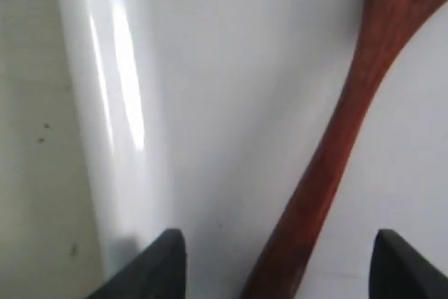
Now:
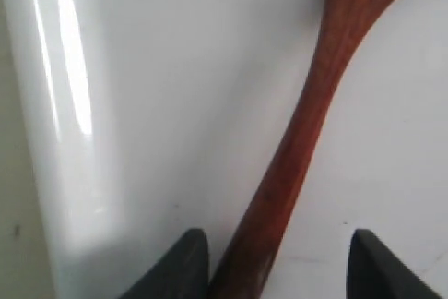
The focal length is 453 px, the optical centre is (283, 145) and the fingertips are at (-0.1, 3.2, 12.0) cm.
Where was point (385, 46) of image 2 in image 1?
[425, 57]
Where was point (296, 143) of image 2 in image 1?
[330, 154]
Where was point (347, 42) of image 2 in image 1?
[383, 57]
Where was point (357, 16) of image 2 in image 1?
[394, 30]
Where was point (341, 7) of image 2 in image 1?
[379, 22]
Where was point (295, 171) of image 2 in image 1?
[328, 181]
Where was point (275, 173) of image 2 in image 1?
[307, 183]
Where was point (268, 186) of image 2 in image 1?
[300, 197]
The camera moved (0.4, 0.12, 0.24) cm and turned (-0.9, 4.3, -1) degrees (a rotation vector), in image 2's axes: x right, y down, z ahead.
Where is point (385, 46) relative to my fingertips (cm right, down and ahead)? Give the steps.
Match in image 1: (425, 57)
Lens distortion: small
With the camera's turn undone = (425, 57) rotated by (0.9, -4.3, 1) degrees = (390, 54)
Parallax in y = 54 − 46 = 8 px, too small to triangulate
Estimated depth ≈ 13.7 cm
Right of the camera = (x − centre x) × depth / focal length = (385 − 283) × 13.7 / 453 = 3.1 cm
Down from the camera = (y − centre y) × depth / focal length = (46 − 145) × 13.7 / 453 = -3.0 cm
Offset = (right, down, depth) − fingertips = (3.1, -3.0, 13.7) − (-0.1, 3.2, 12.0) = (3.2, -6.2, 1.7) cm
Would the fingertips close on that exact spot? no
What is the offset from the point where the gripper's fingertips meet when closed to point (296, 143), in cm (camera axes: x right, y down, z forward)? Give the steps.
Match in image 1: (330, 154)
Lens distortion: small
With the camera's turn undone = (330, 154) rotated by (0.9, -4.3, 1) degrees = (296, 147)
Parallax in y = 147 − 143 = 4 px, too small to triangulate
Estimated depth ≈ 11.7 cm
Right of the camera = (x − centre x) × depth / focal length = (296 − 283) × 11.7 / 453 = 0.3 cm
Down from the camera = (y − centre y) × depth / focal length = (143 − 145) × 11.7 / 453 = -0.1 cm
Offset = (right, down, depth) − fingertips = (0.3, -0.1, 11.7) − (-0.1, 3.2, 12.0) = (0.4, -3.3, -0.3) cm
Would the fingertips close on that exact spot? no
